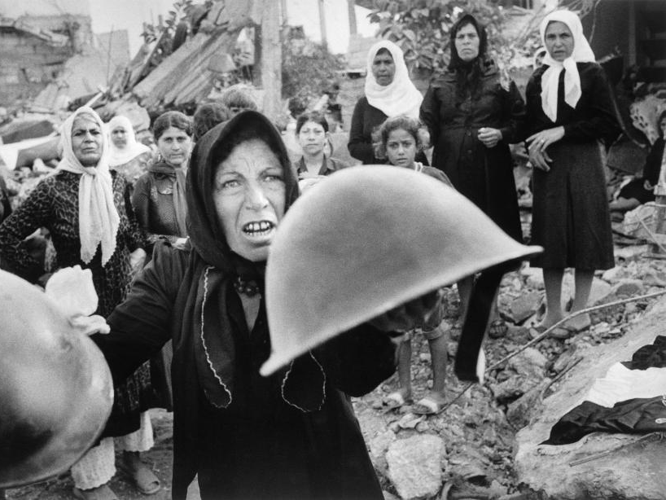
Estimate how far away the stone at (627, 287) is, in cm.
490.2
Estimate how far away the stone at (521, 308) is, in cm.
498.8
